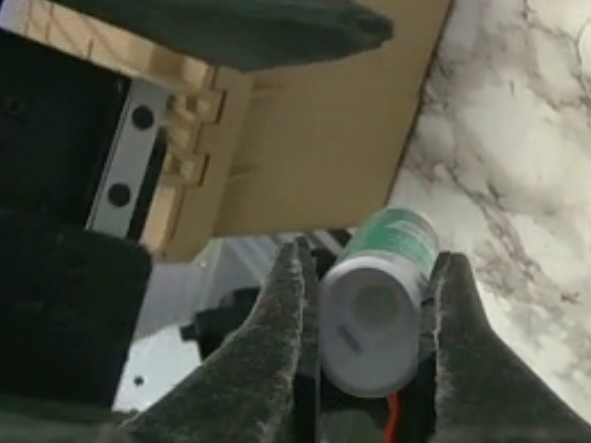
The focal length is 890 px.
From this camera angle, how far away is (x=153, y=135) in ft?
0.753

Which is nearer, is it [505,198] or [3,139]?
[3,139]

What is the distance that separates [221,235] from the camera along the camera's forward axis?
0.572 metres

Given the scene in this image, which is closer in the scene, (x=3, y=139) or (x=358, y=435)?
(x=3, y=139)

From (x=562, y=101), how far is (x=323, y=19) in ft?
1.252

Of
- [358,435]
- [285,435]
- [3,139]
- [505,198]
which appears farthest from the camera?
[358,435]

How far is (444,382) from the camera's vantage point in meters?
0.089

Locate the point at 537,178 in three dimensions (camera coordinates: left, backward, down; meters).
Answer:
(-0.147, -0.528, -0.026)

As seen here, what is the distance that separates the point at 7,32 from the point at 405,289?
131 mm

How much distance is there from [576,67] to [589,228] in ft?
0.312

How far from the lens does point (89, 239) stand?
0.709 ft

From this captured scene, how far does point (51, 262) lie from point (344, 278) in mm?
101

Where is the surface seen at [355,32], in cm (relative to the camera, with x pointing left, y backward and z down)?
(-1.1, -16.4, -3.5)

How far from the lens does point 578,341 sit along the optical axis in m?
0.503

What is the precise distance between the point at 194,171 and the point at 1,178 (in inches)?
11.79

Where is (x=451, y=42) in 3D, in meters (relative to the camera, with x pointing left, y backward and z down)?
(-0.106, -0.596, -0.123)

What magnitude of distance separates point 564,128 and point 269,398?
0.456 meters

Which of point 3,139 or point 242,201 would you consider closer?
point 3,139

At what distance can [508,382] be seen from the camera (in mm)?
88

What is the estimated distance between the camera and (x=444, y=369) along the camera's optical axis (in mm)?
94

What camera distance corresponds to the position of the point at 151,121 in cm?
22.9

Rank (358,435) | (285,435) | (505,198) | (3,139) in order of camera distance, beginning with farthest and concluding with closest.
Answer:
1. (358,435)
2. (505,198)
3. (3,139)
4. (285,435)

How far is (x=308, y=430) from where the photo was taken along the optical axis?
0.292 ft
